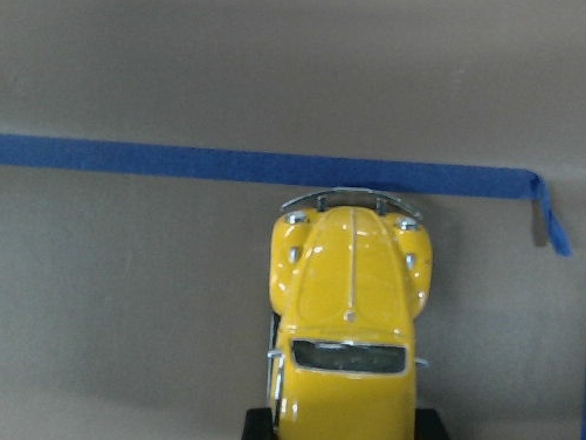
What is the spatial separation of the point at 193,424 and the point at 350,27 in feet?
0.471

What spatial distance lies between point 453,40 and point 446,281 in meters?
0.081

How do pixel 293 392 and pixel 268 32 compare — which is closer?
pixel 293 392

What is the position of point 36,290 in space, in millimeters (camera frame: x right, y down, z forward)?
(-86, 24, 184)

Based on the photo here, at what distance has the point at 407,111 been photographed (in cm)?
18.1

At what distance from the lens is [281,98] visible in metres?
0.182

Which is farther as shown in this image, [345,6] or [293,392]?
[345,6]

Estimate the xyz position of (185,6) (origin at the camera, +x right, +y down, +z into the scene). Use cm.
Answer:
(-3.6, -7.1, 18.3)

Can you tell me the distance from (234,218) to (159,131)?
0.125 ft

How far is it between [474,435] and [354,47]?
13.7cm

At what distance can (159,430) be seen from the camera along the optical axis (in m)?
0.183

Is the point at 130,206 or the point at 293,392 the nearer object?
the point at 293,392

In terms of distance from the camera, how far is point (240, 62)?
0.183m

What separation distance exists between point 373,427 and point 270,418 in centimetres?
3.0

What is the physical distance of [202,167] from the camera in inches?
7.20

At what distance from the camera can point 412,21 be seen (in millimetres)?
181

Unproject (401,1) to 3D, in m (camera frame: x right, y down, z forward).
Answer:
(0.036, -0.072, 0.181)

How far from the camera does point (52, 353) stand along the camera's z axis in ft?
0.603

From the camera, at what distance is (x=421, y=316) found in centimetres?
18.1

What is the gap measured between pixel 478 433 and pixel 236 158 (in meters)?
0.125

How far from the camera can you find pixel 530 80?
18.0 centimetres
